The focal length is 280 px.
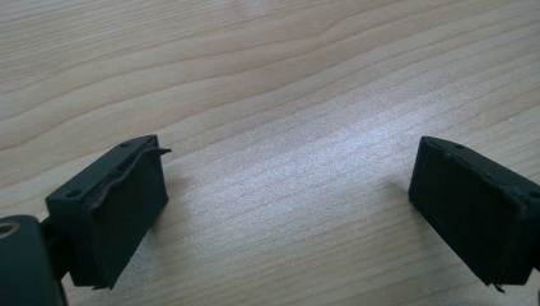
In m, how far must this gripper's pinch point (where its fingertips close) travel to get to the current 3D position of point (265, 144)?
0.007

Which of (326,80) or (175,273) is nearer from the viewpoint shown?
(175,273)

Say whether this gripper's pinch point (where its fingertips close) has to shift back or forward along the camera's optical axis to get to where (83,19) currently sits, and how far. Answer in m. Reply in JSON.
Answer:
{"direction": "forward", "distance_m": 0.024}

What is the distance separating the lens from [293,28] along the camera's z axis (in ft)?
0.426

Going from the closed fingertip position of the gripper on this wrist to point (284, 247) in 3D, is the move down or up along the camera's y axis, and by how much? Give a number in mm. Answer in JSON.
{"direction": "down", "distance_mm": 36}

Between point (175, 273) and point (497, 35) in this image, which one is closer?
point (175, 273)

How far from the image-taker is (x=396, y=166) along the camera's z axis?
0.338 feet

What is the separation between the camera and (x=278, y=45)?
126mm

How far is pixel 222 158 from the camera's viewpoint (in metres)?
0.104

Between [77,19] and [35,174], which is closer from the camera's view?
[35,174]

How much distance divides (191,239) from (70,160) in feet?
0.185

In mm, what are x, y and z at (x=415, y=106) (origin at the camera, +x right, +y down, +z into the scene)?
(60, -19, 113)

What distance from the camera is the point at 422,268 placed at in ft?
0.292

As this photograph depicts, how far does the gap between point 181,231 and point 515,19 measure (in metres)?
0.179

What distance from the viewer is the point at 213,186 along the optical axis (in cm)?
10.0

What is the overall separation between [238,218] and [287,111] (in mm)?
46

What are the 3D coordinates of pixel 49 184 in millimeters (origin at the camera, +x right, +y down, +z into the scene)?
(-80, 11, 100)

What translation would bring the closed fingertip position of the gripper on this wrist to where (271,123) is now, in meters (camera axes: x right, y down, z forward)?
(-0.004, -0.007, 0.002)

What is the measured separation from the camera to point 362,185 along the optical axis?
3.93 inches

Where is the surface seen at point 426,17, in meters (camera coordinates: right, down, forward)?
(0.076, -0.066, 0.133)

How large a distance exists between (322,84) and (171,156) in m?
0.068

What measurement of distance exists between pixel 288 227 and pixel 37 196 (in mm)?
90

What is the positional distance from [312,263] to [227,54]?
0.093 m

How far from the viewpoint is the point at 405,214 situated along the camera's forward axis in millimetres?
96

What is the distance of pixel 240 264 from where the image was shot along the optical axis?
0.089 meters
